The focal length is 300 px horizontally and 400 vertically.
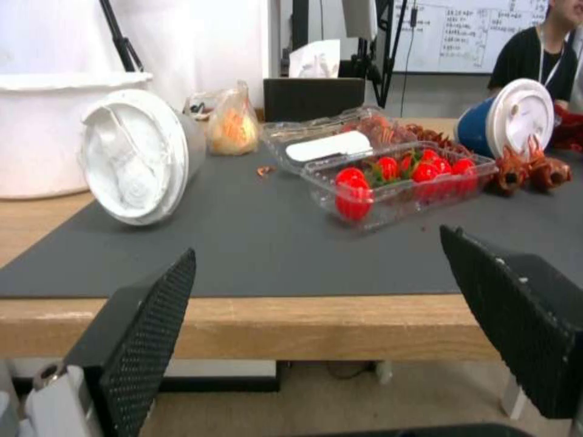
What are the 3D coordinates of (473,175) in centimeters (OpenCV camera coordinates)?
(18.3, -3.5, 29.4)

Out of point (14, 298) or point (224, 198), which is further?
point (224, 198)

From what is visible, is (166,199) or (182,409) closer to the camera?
(166,199)

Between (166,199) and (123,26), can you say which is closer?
(166,199)

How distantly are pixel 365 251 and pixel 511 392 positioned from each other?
3.688ft

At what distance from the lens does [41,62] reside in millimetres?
764

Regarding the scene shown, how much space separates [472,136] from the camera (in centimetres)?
45.3

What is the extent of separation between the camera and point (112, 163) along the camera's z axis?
0.246m

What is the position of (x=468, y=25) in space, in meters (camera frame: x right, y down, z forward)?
(1.418, -1.175, 2.327)

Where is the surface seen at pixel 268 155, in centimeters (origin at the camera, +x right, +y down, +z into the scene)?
(-3.5, -7.9, 46.6)

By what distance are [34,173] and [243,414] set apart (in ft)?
2.976

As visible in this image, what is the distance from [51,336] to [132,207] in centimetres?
9.6

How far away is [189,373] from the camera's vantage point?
1116 millimetres

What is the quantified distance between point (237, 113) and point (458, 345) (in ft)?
1.219

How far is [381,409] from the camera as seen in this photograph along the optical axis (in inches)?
41.03

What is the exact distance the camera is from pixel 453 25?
7.629ft

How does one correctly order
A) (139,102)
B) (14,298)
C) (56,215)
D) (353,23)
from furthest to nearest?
(353,23) → (56,215) → (139,102) → (14,298)

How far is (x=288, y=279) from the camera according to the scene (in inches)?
8.19

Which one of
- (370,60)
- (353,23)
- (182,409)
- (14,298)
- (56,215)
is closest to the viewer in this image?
(14,298)

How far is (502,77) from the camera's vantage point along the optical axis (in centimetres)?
176.2

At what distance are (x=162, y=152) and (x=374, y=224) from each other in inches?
7.44

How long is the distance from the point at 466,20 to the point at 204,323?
2863mm

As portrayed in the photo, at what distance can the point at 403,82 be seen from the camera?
262.9 centimetres
